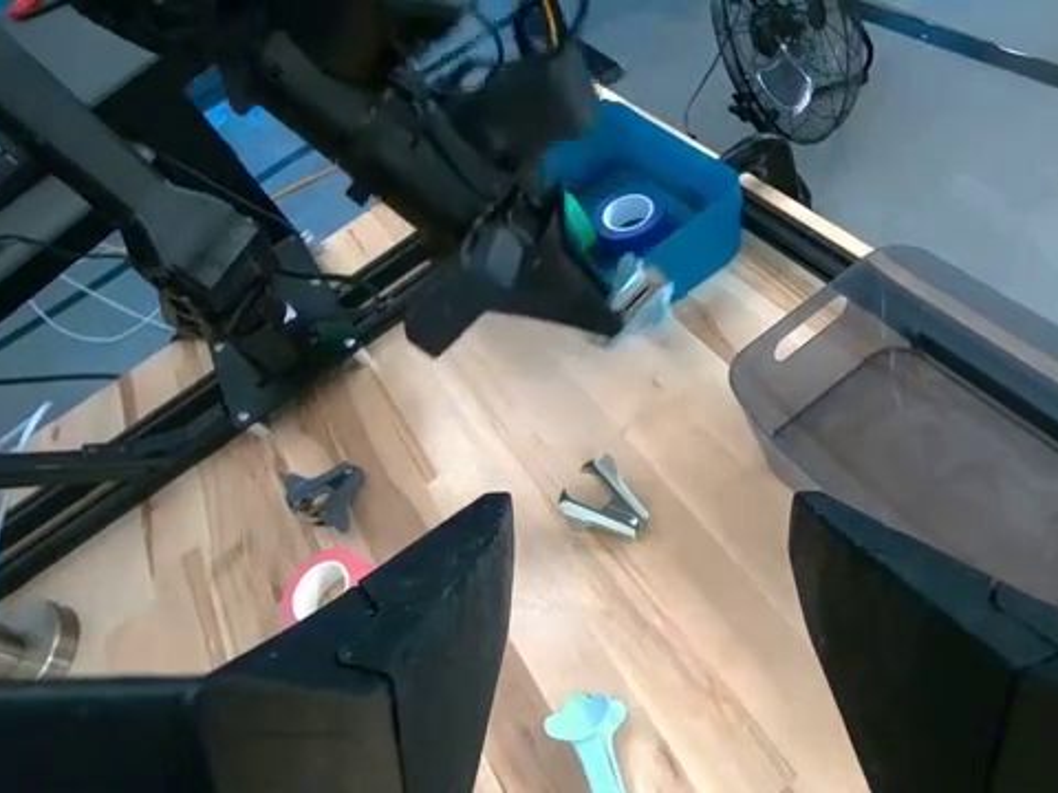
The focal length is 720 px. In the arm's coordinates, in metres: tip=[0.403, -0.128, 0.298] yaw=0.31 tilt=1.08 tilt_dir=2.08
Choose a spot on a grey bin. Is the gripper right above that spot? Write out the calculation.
Grey bin: at (937, 408)
Going straight down, the gripper lands: below the picture
Gap right in the picture ≈ 0.101 m
Gap up in the picture ≈ 0.218 m
Picture right, in the arm's axes = (cos(yaw), sin(yaw)) = (cos(0.31), sin(0.31)) = (0.952, 0.305)
Picture up, in the arm's axes = (-sin(yaw), cos(yaw)) = (-0.305, 0.952)
Move = gap right × picture right + gap up × picture up = 0.101 × (0.952, 0.305) + 0.218 × (-0.305, 0.952) = (0.030, 0.238) m
New position = tip + move = (0.403, -0.128) + (0.030, 0.238) = (0.433, 0.110) m
Length of the move = √(0.030² + 0.238²) = 0.240 m
Lined up (within 0.02 m)? 0.240 ≥ 0.02, so no
